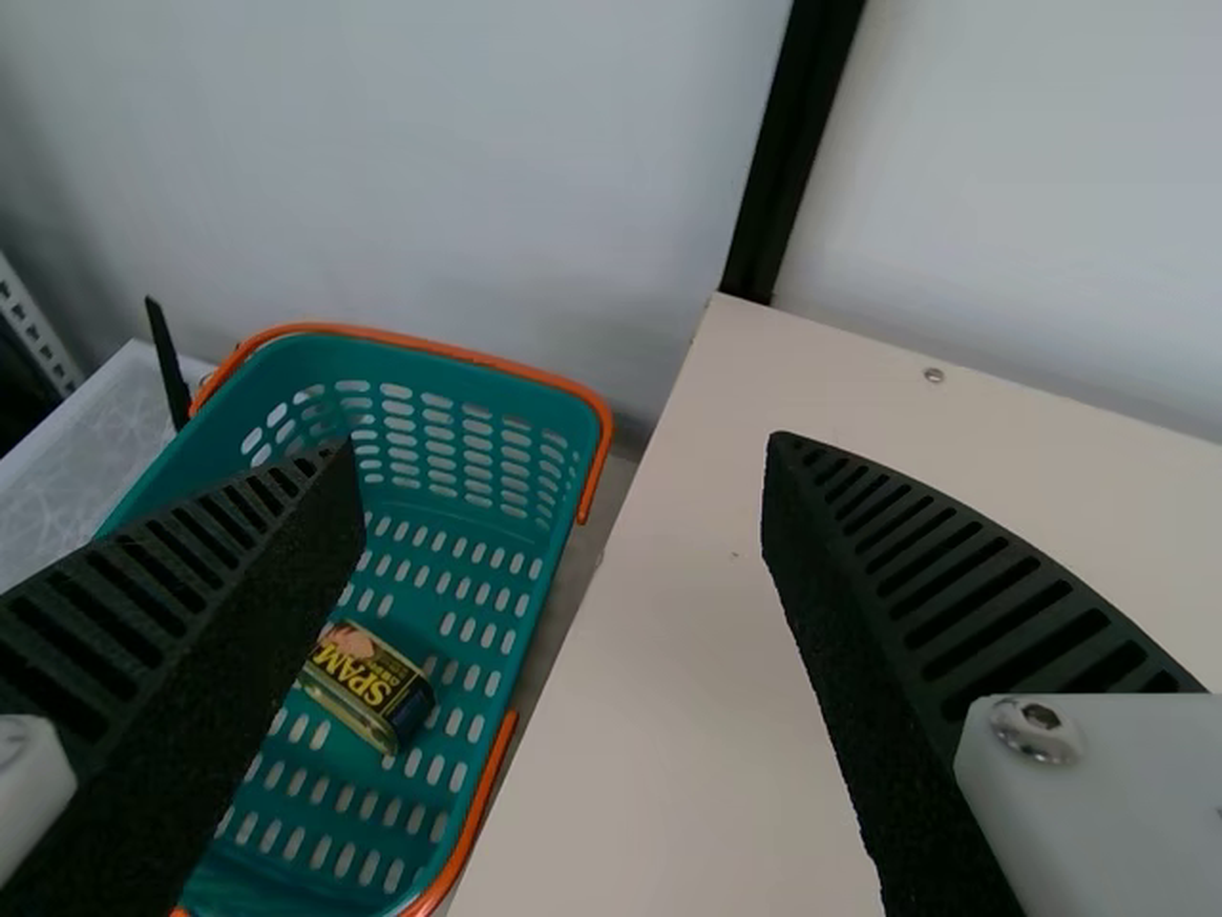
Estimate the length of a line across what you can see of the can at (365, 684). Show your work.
Actual size: about 6.0 cm
Edges: (339, 717), (393, 650)
Apparent size = sqrt((393 - 339)^2 + (717 - 650)^2) = 86 px
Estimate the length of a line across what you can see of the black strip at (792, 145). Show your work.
Actual size: about 3.5 cm
Edges: (761, 136), (814, 152)
Apparent size = sqrt((814 - 761)^2 + (152 - 136)^2) = 55 px
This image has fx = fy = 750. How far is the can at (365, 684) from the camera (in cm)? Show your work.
Depth = focal length * actual size / apparent size = 750 * 6.0 / 86 = 52.3 cm
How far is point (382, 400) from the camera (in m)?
0.606
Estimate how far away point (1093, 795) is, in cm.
6.0
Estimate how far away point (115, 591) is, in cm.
8.7
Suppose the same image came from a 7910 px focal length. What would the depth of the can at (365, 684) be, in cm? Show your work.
Depth = focal length * actual size / apparent size = 7910 * 6.0 / 86 = 551.9 cm
